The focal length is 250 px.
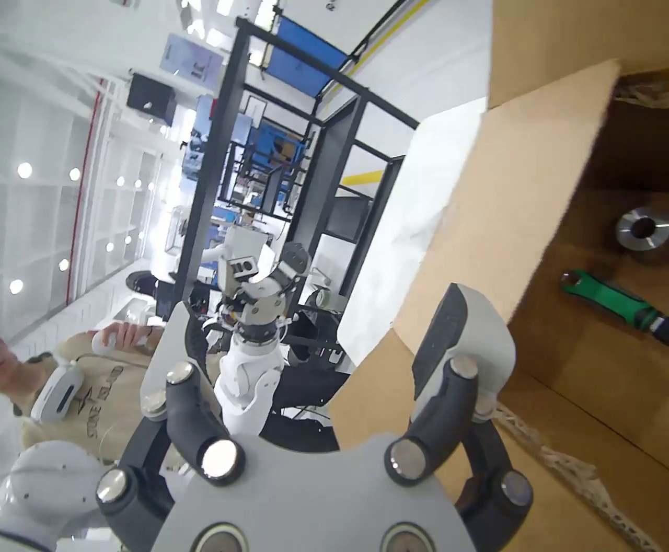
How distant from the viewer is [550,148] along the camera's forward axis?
165 millimetres

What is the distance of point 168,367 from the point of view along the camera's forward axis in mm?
85

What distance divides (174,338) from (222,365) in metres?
0.390

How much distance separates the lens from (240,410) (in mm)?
431

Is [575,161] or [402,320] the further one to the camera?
[402,320]

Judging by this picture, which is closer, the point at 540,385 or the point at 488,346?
the point at 488,346

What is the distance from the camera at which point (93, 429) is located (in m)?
0.643

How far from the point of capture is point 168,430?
0.066m

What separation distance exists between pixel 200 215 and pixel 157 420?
26.32 inches

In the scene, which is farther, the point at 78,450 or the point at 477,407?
the point at 78,450

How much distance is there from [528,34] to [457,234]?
0.172 metres

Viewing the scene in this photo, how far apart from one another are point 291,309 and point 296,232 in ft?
1.104

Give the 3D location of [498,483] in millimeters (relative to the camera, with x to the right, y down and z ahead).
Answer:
(48, 55, 65)

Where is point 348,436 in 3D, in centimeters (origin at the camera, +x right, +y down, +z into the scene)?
(2.4, 15.5, 25.0)

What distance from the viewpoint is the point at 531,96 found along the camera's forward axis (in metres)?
0.186

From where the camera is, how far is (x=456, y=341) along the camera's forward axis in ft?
0.255

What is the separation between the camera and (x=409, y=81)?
1.870m
